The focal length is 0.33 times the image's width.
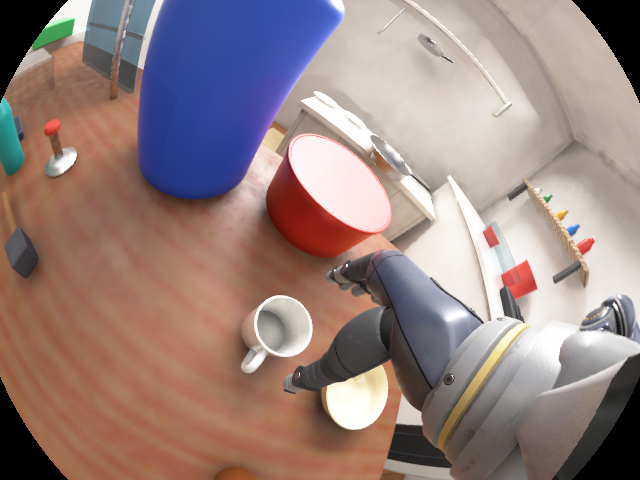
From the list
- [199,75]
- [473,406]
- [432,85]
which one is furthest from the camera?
[432,85]

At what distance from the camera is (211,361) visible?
233 mm

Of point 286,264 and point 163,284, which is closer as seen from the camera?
point 163,284

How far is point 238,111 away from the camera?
222 millimetres

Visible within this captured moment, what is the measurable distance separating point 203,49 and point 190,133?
0.116m

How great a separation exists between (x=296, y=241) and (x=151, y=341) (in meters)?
0.308

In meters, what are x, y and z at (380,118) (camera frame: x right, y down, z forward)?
(0.607, -1.219, 1.802)

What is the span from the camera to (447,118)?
1.554 metres

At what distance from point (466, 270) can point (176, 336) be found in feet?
4.341

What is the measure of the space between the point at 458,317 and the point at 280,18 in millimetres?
279

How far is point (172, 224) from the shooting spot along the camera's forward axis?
0.956 feet

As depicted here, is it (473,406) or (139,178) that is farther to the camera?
(139,178)

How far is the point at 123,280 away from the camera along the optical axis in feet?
0.672

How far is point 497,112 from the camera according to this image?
1.191m

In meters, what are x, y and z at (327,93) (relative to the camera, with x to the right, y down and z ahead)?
(0.076, -1.483, 1.765)

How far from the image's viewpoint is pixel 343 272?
17.6cm

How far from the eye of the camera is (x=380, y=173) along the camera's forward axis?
1.456 metres

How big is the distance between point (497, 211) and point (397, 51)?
6.639 ft

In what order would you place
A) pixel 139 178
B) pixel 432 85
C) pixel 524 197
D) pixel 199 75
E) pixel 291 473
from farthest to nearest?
1. pixel 524 197
2. pixel 432 85
3. pixel 139 178
4. pixel 291 473
5. pixel 199 75

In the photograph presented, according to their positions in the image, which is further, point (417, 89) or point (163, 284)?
point (417, 89)

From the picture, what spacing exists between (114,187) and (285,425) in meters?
0.497

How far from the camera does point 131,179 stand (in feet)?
0.879

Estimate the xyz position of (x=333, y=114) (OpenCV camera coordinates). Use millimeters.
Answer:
(101, -942, 1379)
